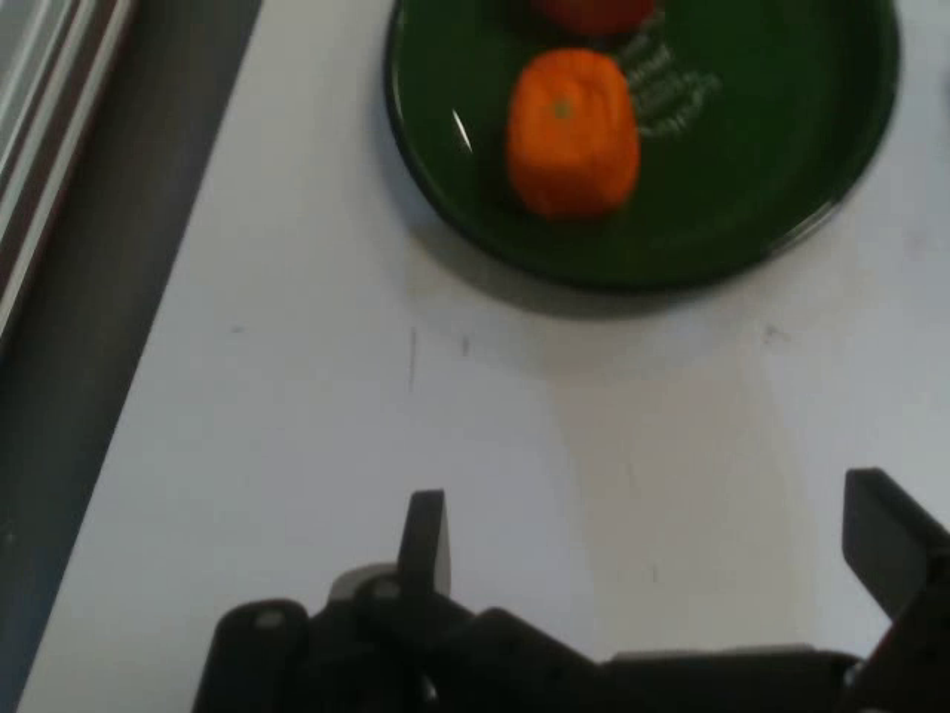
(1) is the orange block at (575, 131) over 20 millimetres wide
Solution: Yes.
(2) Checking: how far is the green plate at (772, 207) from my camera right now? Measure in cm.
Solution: ~38.5 centimetres.
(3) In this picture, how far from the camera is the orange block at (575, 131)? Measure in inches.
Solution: ~14.7 inches.
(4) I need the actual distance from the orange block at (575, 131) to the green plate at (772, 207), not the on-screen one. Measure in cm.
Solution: ~9.1 centimetres.
